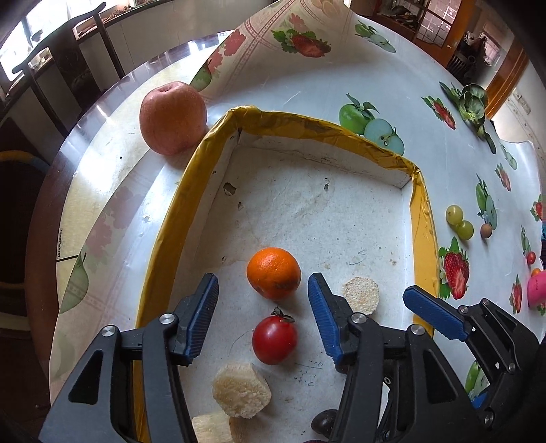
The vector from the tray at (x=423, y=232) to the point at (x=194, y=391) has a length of 22.5 cm.
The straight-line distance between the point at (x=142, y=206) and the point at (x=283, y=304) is 15.1 cm.
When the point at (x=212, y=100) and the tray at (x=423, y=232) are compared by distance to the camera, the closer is the tray at (x=423, y=232).
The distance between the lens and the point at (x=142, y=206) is 17.4 cm.
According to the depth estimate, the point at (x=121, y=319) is 13.4 cm from the camera.
